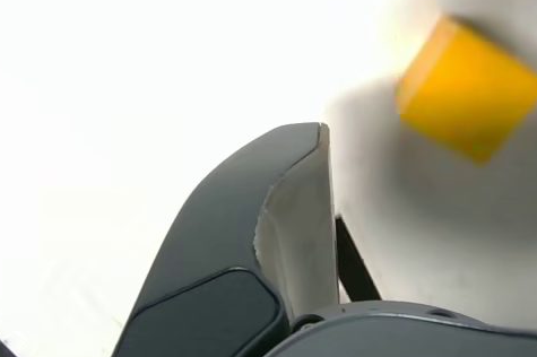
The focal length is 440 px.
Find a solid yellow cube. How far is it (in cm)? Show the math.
Position in the image: (465, 94)
Edge pixels: (438, 139), (497, 48)
Size in the image = √((497 − 438)² + (139 − 48)²) = 108 px
True size ≈ 3.9 cm
Depth = focal length × true size / size in the image = 440 × 3.9 / 108 = 15.9 cm
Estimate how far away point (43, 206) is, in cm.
25.4
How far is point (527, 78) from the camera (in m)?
0.16
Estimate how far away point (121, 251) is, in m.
0.26
